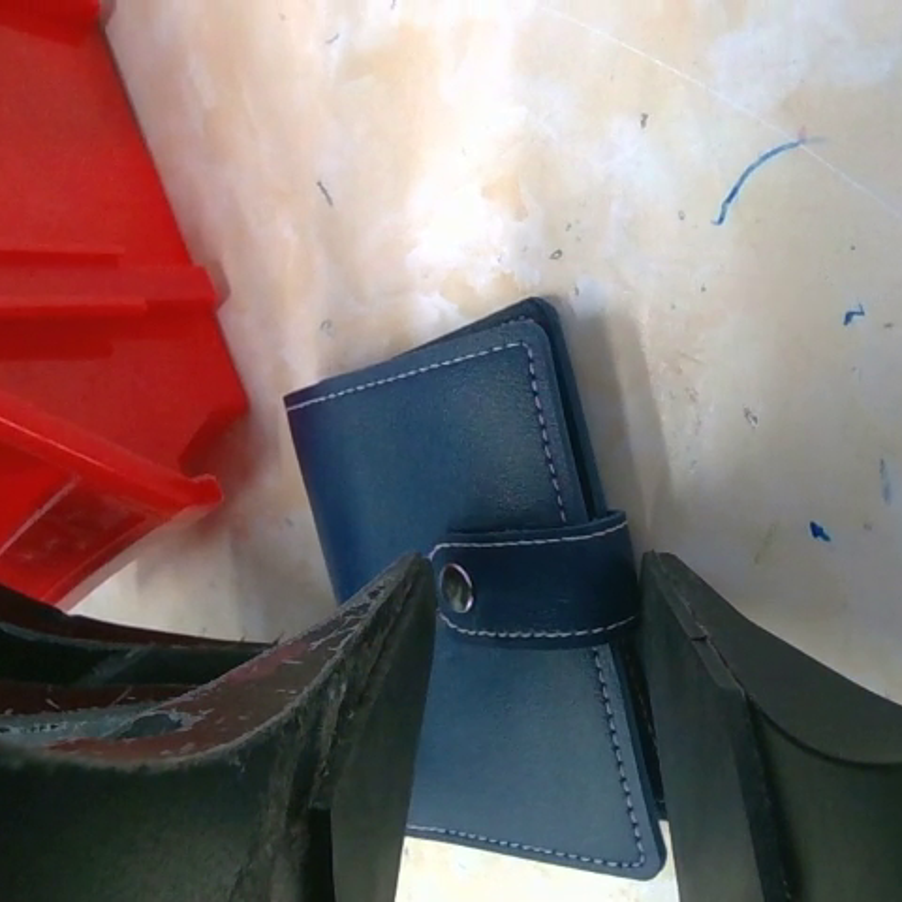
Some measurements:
[request] The red plastic bin at column 8, row 393: how far in front of the fingers, along the direction the hand points, in metres? Use a full sentence.
[reply] The along-axis distance from the fingertips to the red plastic bin at column 8, row 393 works out to 0.03 metres.
[request] Quick check: fingertips to the card holder at column 438, row 436, along the approach axis, how far, in metres? Use a full sentence.
[reply] Projected onto the approach axis, the distance from the fingertips to the card holder at column 438, row 436 comes to 0.03 metres.
[request] How far should you strafe to line up with the red plastic bin at column 8, row 393, in metres? Use a full sentence.
[reply] Laterally, the red plastic bin at column 8, row 393 lies away from the gripper tips by 0.11 metres to the left.
[request] how far left or right do the fingers have to go to be in line with the card holder at column 438, row 436
Report lengths in metres. Use a full sentence.
[reply] Seen from the wrist camera, the card holder at column 438, row 436 is offset from the fingertips by 0.02 metres to the left.
[request] In this wrist-cam shot, is the small shiny metal snap at column 455, row 581 on the left or the right side of the fingers? Use a full sentence.
[reply] Relative to the end effector, the small shiny metal snap at column 455, row 581 falls on the left.
